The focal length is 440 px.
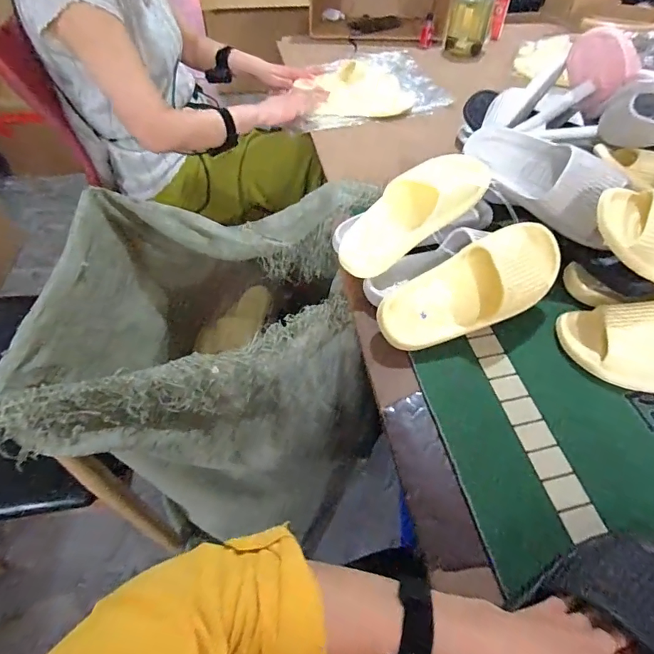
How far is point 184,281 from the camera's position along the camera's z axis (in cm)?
100.0

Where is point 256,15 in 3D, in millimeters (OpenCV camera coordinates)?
(-400, -1759, 2341)

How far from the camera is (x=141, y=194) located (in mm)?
994

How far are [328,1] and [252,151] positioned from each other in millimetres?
755

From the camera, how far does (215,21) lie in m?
2.34

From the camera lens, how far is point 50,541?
3.398 ft

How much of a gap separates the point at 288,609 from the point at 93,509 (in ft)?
3.20

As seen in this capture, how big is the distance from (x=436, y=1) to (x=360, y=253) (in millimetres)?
1256

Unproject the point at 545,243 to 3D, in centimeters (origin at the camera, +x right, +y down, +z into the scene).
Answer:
(28.8, -11.1, 56.3)

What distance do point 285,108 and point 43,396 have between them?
72.7 cm

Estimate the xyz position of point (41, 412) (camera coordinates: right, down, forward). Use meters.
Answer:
(-0.322, 0.095, 0.507)

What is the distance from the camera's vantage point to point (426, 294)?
55.1cm

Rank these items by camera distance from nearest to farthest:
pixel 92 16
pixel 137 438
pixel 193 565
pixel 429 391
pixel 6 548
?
pixel 193 565
pixel 429 391
pixel 137 438
pixel 92 16
pixel 6 548

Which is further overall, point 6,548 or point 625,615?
point 6,548

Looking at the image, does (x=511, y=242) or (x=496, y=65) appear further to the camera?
(x=496, y=65)

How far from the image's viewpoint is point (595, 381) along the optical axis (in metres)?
0.54

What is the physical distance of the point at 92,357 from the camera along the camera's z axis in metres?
0.67

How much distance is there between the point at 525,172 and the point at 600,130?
149 millimetres

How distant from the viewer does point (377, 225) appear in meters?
0.61

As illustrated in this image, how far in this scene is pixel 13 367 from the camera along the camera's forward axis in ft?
1.71

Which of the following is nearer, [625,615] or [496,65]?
[625,615]

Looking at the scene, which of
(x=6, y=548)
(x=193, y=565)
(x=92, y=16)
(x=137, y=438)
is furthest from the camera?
(x=6, y=548)

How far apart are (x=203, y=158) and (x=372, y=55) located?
0.56m
